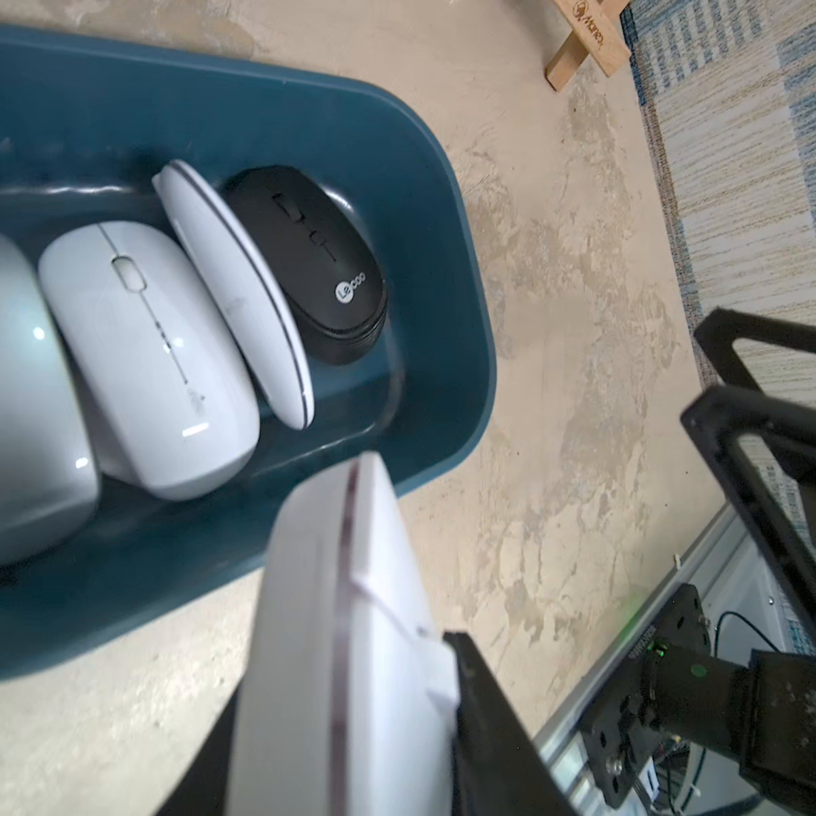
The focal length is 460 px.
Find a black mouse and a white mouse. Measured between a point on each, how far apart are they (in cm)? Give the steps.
Black mouse: pixel (320, 259), depth ≈ 21.6 cm
White mouse: pixel (175, 429), depth ≈ 16.8 cm
Difference in the image plane ≈ 8.6 cm
Depth difference = 21.6 - 16.8 = 4.8 cm
Total distance = sqrt(difference in the image plane^2 + depth difference^2) = sqrt(8.6^2 + 4.8^2) = 9.8 cm
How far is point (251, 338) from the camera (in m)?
0.174
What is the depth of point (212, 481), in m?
0.177
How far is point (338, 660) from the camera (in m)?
0.055
